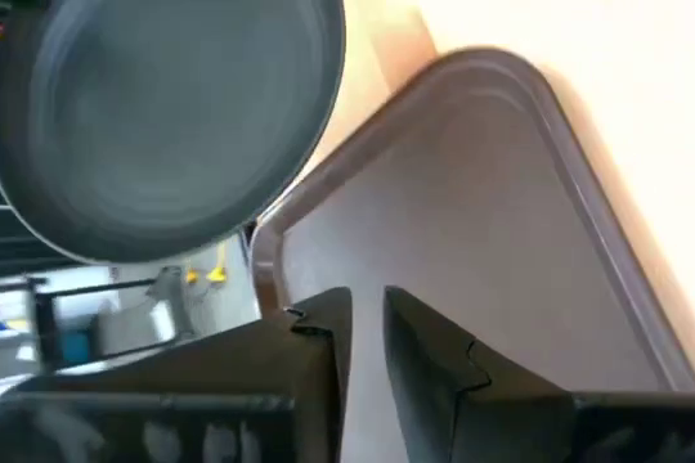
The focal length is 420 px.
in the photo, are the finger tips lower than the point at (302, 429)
no
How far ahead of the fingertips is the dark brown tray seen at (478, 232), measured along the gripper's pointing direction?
155 millimetres
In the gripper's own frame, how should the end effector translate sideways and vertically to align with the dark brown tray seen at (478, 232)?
right: 85 millimetres / down: 33 millimetres
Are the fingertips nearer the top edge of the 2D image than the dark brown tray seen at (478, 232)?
no
